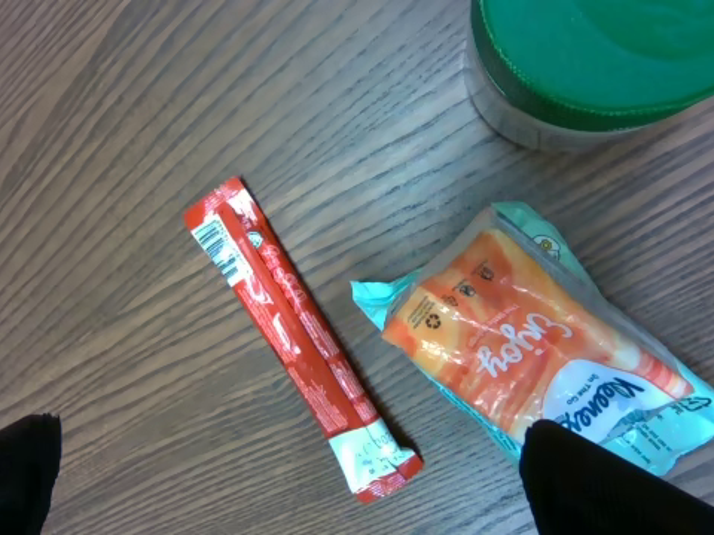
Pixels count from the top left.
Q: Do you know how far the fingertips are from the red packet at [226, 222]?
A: Around 139 millimetres to the red packet at [226, 222].
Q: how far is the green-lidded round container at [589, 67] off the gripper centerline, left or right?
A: It comes to 65 millimetres to the right.
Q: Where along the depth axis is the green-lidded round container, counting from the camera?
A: About 105 millimetres from the camera.
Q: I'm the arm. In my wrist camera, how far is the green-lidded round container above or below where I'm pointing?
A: 67 millimetres up relative to the gripper axis.
